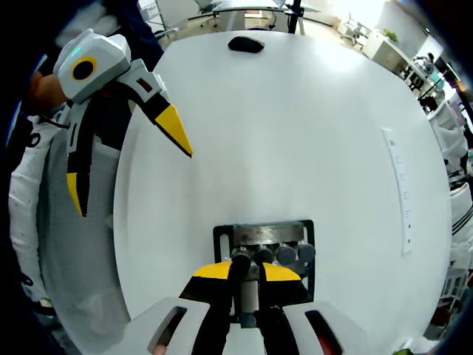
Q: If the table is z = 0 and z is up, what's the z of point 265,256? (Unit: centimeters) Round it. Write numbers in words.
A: six centimetres
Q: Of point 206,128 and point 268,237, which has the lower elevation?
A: point 206,128
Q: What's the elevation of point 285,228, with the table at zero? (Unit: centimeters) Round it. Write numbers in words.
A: four centimetres
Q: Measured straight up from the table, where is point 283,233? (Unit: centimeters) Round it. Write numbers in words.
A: five centimetres
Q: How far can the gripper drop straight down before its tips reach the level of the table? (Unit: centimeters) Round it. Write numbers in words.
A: eight centimetres
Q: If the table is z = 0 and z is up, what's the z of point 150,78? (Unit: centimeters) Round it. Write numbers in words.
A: fourteen centimetres
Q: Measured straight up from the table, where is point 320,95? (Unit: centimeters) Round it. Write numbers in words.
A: zero centimetres
